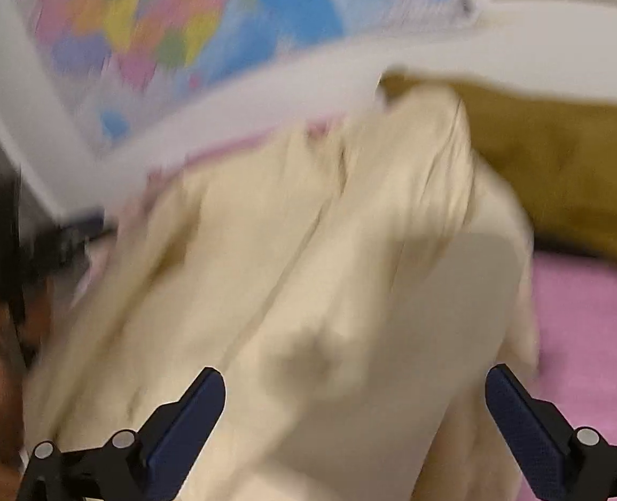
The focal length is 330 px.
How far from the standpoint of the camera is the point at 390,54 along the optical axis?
0.35m

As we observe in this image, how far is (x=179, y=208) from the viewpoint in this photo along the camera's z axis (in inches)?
15.99

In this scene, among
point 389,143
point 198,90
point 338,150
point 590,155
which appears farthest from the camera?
point 198,90

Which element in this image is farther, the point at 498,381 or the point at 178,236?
the point at 178,236

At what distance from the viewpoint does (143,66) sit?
0.49m

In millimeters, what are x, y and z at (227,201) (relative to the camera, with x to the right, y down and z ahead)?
(-102, -62, 398)

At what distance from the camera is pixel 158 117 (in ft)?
1.90

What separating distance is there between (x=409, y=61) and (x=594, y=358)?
0.37m

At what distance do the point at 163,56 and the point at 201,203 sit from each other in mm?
307

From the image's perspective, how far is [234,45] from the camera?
0.41 m

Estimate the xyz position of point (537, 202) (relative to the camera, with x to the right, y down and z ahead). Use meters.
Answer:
(0.176, -0.042, 0.210)

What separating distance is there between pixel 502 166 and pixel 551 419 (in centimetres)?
22.7

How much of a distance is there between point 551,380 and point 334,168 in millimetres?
291

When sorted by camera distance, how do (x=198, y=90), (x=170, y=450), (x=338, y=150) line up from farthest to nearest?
(x=198, y=90) > (x=338, y=150) > (x=170, y=450)

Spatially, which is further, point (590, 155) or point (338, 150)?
point (338, 150)

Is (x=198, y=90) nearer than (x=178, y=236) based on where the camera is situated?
No

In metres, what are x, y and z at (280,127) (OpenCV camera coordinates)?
(-0.049, -0.197, 0.502)

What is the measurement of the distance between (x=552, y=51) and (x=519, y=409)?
1.289ft

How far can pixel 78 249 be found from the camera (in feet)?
0.96

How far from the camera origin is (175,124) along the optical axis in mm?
577

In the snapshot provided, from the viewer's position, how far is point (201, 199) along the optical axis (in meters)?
0.41

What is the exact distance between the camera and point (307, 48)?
1.260 feet

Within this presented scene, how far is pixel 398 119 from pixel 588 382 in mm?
262
